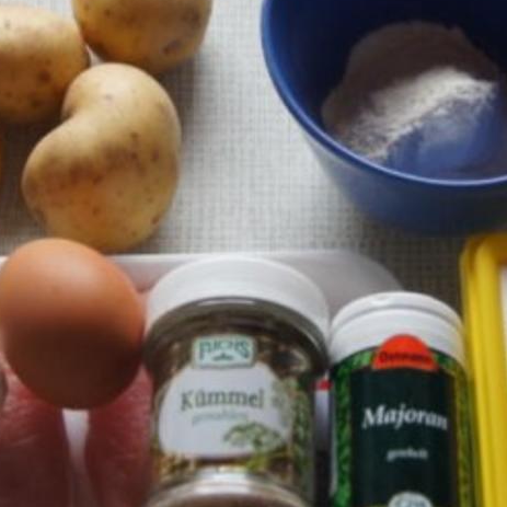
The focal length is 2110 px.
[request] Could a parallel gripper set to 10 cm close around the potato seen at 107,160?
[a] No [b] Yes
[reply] [b] Yes
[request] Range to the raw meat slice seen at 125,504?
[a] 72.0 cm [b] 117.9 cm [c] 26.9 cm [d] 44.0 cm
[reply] [a] 72.0 cm
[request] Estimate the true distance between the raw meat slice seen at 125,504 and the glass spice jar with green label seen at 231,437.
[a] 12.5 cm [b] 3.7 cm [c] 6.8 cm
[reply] [c] 6.8 cm
